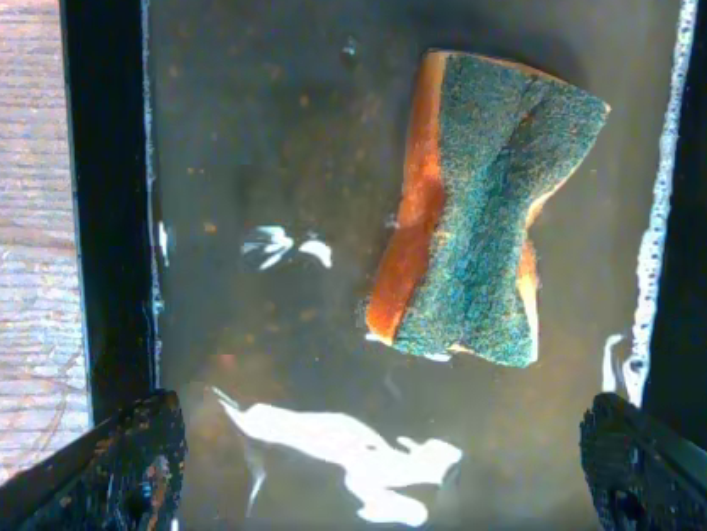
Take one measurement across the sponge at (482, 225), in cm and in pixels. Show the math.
Real span ≈ 8.5 cm
Edges: (454, 351), (519, 65)
Span in the image = √((519 − 454)² + (351 − 65)²) = 293 px
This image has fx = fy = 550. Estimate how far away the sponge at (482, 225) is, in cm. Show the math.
Depth = focal length × real span / span in the image = 550 × 8.5 / 293 = 16.0 cm
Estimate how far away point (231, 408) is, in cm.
19.1
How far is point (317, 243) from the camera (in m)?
0.18
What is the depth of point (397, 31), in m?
0.17
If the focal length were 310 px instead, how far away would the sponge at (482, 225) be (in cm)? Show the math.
Depth = focal length × real span / span in the image = 310 × 8.5 / 293 = 9.0 cm
